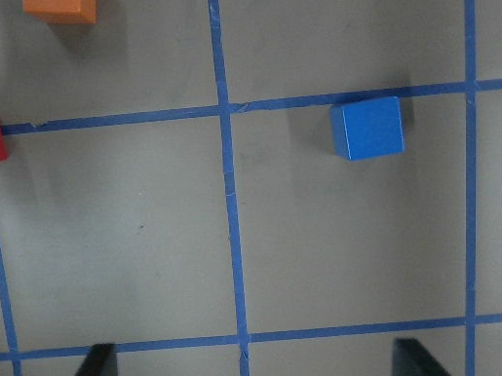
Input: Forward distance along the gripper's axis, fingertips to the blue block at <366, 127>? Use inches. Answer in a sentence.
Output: The remaining forward travel before the fingers are even with the blue block at <366, 127> is 9.4in.
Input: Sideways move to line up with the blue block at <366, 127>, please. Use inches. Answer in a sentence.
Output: Compared with the fingertips, the blue block at <366, 127> sits off to the side by 4.6in to the right.
